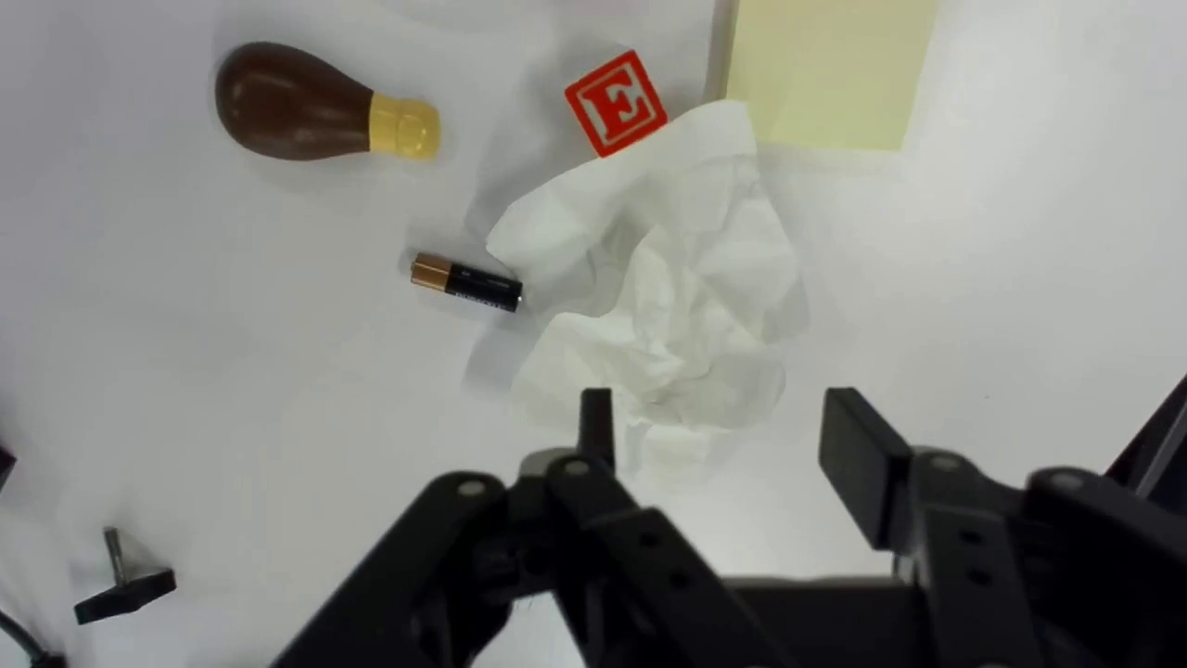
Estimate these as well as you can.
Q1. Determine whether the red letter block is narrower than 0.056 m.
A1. Yes.

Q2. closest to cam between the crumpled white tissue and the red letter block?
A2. The red letter block.

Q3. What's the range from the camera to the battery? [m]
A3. 0.292 m.

